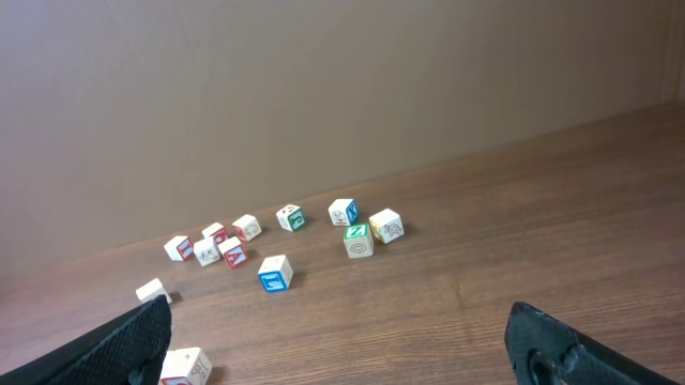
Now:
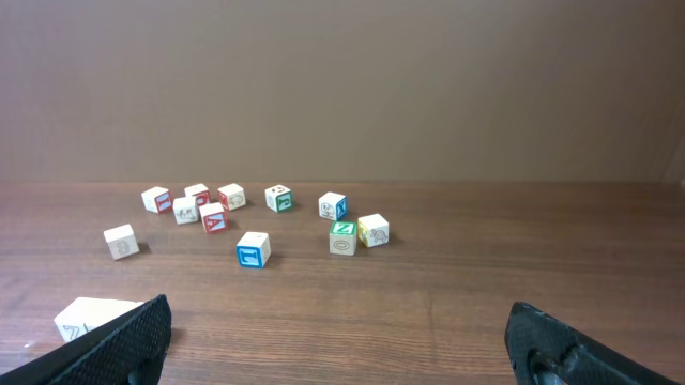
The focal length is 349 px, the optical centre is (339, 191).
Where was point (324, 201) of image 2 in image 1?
[334, 209]
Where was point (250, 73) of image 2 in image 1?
[234, 106]
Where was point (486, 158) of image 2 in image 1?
[485, 125]
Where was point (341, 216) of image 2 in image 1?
[355, 219]
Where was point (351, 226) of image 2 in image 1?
[363, 227]
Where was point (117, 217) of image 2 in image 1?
[146, 274]
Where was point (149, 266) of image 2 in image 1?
[183, 313]
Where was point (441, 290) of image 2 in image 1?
[465, 268]
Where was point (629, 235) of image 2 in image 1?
[651, 164]
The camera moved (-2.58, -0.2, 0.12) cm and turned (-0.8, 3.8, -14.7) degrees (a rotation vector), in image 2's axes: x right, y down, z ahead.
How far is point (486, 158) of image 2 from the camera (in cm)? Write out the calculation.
Match in image 1: (485, 125)
Lens distortion: small
With the camera's turn undone = (485, 125) rotated by (0.8, -3.8, 14.7) degrees = (471, 157)
Parallax in x = 471 - 486 = -15 px
Pixels from centre = 471 - 339 = 132 px
Depth = (focal length * move right - pixels from centre * move ahead) / parallax = (349 * (-2.58) - 132 * 0.12) / (-15) = (-900.42 - 15.84) / (-15) = -916.26 / (-15) = 61.1 cm
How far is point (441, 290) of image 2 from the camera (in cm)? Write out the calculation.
Match in image 1: (465, 268)
Lens distortion: small
With the camera's turn undone = (465, 268) rotated by (0.8, -3.8, 14.7) degrees = (417, 287)
Parallax in x = 417 - 441 = -24 px
Pixels from centre = 417 - 339 = 78 px
Depth = (focal length * move right - pixels from centre * move ahead) / parallax = (349 * (-2.58) - 78 * 0.12) / (-24) = (-900.42 - 9.36) / (-24) = -909.78 / (-24) = 37.9 cm
